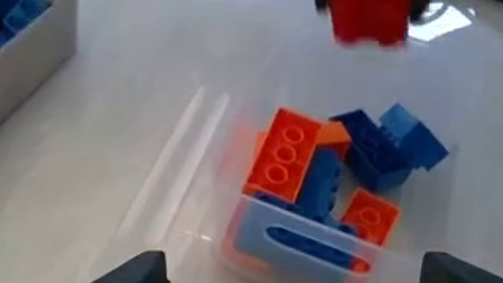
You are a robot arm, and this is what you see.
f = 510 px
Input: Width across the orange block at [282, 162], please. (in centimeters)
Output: Measured across, the orange block at [282, 162] comes to 3.2 cm.
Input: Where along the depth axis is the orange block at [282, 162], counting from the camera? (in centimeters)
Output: The distance between the lens and the orange block at [282, 162] is 31.2 cm.
